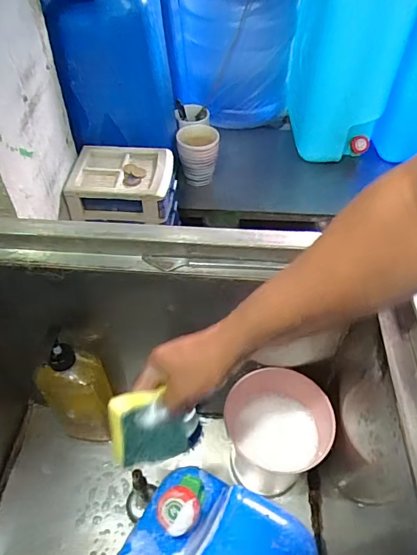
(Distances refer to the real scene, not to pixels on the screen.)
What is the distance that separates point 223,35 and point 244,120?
0.687ft

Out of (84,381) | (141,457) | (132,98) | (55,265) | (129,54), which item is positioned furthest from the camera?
(132,98)

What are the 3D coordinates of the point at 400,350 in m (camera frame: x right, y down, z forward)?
(0.191, 0.073, 0.431)

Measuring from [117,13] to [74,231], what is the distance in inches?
15.99

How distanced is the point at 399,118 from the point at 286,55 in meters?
0.298

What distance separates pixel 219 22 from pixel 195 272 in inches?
28.01

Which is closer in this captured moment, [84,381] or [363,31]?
[84,381]

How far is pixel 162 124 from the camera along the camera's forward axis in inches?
36.89

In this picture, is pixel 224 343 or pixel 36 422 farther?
pixel 36 422

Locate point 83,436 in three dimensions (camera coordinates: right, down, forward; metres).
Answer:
(-0.217, 0.277, 0.749)

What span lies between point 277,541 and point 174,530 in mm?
93

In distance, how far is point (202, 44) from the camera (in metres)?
0.979

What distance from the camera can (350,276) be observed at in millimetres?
350

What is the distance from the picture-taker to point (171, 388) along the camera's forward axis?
1.379ft

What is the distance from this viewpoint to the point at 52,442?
0.759 metres

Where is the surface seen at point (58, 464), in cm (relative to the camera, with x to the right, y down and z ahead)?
(-25.4, 31.9, 73.6)

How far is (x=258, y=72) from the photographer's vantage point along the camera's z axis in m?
1.025

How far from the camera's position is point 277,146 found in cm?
114.6

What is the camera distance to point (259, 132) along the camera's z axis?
1.137 m

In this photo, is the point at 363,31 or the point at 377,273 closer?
the point at 377,273

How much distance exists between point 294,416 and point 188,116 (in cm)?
68.8

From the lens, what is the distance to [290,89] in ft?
3.456

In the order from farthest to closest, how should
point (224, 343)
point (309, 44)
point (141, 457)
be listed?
point (309, 44), point (141, 457), point (224, 343)
